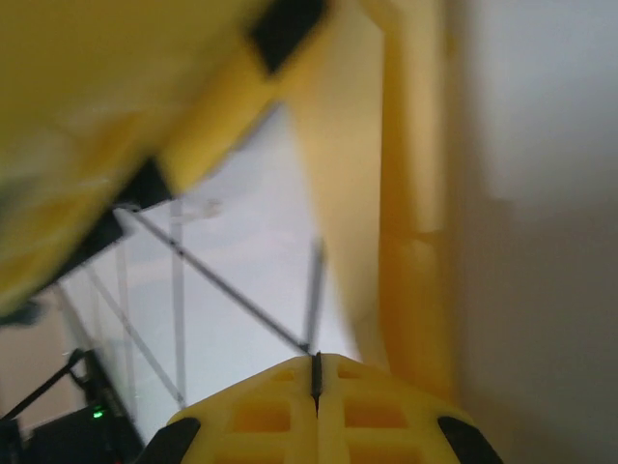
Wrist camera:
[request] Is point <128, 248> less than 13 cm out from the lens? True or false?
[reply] False.
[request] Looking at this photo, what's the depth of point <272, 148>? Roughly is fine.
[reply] Around 12 cm.
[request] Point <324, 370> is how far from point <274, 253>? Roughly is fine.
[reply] I get 5 cm.
